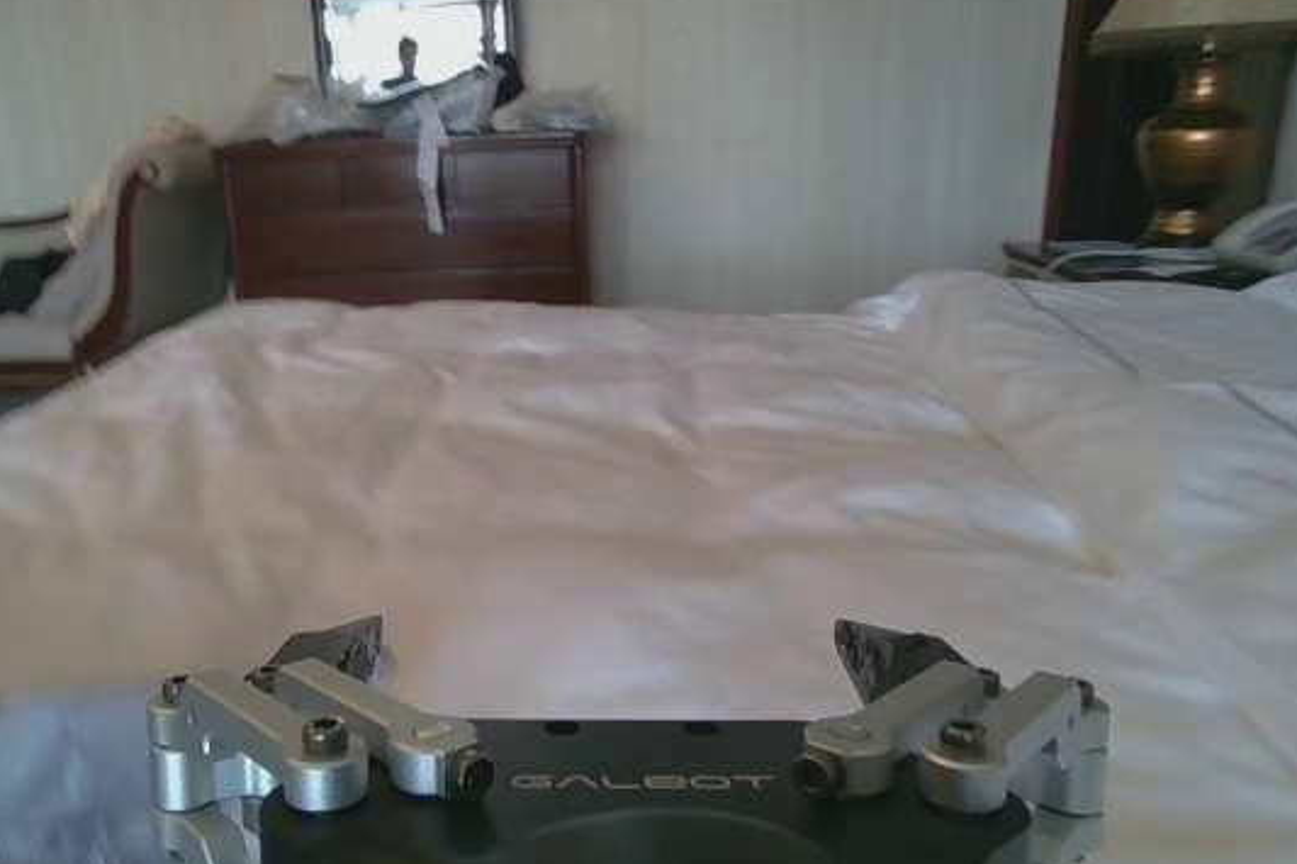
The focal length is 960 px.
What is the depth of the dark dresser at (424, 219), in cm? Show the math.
True size ≈ 114.1 cm
Edges: (229, 219), (585, 219)
Size in the image = 585 - 229 = 356 px
Distance = focal length * true size / size in the image = 960 * 114.1 / 356 = 307.7 cm
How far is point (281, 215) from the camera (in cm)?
303.2
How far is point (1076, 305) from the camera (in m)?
1.176
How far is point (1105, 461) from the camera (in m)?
0.710
